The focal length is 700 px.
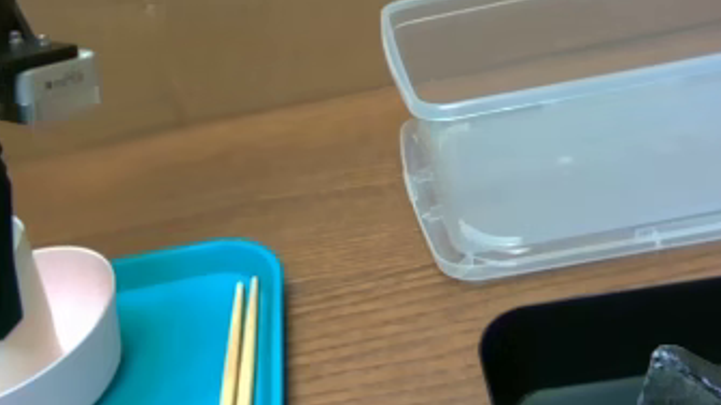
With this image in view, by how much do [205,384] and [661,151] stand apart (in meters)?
0.261

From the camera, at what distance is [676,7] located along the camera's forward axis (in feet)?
1.643

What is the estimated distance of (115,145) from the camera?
637 millimetres

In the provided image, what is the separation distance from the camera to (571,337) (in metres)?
0.311

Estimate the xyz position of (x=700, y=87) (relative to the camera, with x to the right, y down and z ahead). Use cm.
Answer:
(16.2, -5.6, 34.3)

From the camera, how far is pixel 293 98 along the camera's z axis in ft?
2.089

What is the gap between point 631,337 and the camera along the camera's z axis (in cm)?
31.2

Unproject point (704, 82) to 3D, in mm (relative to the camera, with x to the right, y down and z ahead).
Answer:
(163, -58, 341)

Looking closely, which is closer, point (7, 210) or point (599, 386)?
point (7, 210)

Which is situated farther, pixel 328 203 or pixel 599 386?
pixel 328 203

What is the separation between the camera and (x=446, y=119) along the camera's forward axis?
0.343 meters

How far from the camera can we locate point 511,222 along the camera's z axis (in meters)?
0.396

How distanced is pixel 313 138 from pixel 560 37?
20.8 centimetres

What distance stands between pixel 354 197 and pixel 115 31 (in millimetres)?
273

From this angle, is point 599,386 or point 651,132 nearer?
point 599,386

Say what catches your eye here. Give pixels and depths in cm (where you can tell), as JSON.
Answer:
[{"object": "clear tub", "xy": [698, 151]}, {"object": "pale pink bowl", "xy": [69, 328], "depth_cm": 36.1}]

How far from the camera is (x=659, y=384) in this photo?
0.097 m

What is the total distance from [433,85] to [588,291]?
19.7cm
